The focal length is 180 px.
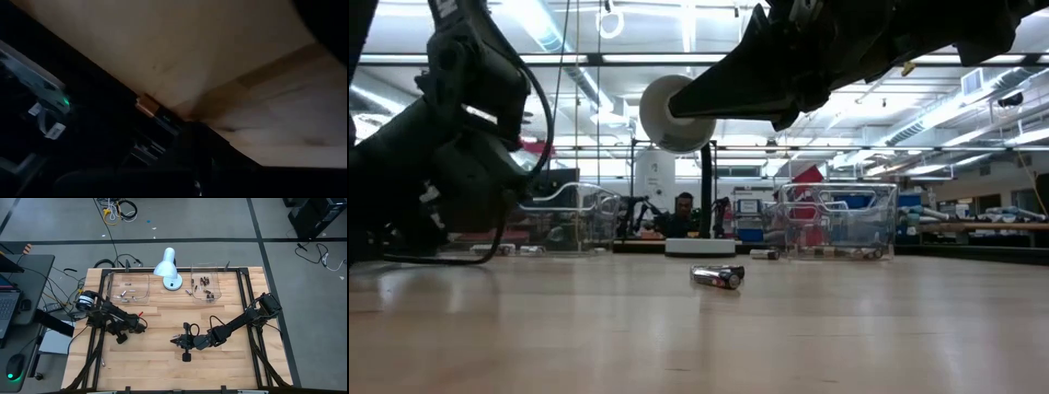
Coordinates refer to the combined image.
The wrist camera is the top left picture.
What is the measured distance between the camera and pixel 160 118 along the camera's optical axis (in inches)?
3.97

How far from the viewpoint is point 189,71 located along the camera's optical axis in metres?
0.064

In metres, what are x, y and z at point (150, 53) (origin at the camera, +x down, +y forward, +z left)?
(-0.017, 0.066, 0.009)

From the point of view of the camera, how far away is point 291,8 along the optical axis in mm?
36

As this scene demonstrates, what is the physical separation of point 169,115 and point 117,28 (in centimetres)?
5.4

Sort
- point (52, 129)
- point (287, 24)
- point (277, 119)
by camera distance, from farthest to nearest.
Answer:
point (52, 129) > point (277, 119) > point (287, 24)

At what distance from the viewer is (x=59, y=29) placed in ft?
0.287

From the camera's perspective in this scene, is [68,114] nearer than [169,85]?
No

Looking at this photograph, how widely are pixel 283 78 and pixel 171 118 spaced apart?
6.5cm

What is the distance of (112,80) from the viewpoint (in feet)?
0.340

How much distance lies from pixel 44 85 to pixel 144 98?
0.060 meters

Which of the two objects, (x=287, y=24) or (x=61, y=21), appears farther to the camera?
(x=61, y=21)

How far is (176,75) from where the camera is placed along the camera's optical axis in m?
0.070

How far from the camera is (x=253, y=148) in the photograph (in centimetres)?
9.4

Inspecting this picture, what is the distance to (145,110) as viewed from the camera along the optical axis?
0.098 m

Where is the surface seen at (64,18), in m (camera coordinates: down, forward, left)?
(-0.036, 0.078, 0.049)

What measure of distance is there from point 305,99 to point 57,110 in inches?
5.41
